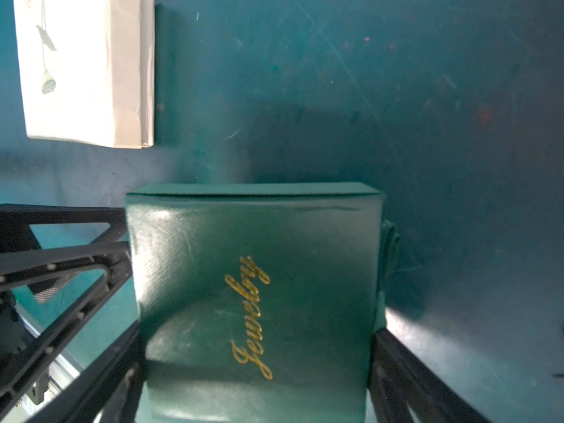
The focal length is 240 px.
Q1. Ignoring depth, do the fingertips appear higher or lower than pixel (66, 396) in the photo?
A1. In the photo, the fingertips appear higher than pixel (66, 396).

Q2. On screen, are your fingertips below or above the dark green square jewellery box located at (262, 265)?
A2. The fingertips appear below the dark green square jewellery box located at (262, 265) in the photo.

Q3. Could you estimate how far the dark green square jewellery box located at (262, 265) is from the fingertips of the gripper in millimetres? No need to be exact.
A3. About 38 mm from the dark green square jewellery box located at (262, 265).

